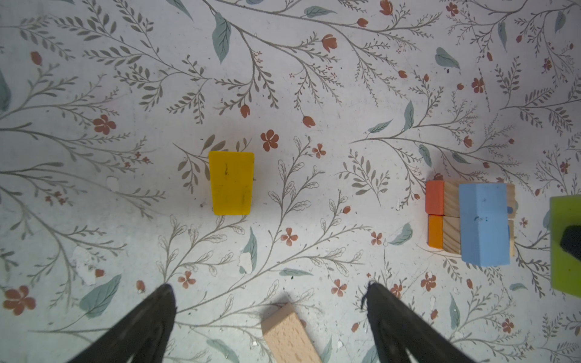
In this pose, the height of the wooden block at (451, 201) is 27 mm.
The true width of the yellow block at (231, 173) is 29 mm.
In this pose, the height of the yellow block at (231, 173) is 39 mm.
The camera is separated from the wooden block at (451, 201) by 178 mm.
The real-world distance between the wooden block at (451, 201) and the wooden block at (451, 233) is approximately 26 mm.
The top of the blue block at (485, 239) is 45 mm above the work surface.
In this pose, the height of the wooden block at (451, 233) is 28 mm.
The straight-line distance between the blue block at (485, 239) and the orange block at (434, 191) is 49 mm.
